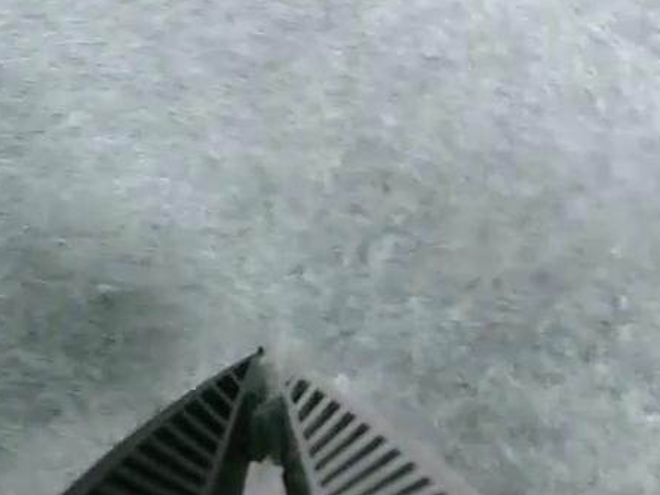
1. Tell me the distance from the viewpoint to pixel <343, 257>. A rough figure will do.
25 cm
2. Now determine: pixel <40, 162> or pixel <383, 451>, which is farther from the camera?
pixel <40, 162>
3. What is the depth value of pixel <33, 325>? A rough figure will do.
22 cm
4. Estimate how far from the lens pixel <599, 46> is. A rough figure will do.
32 cm
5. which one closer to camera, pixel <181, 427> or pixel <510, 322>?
pixel <181, 427>
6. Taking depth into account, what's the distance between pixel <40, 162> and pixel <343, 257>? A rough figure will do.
12 cm
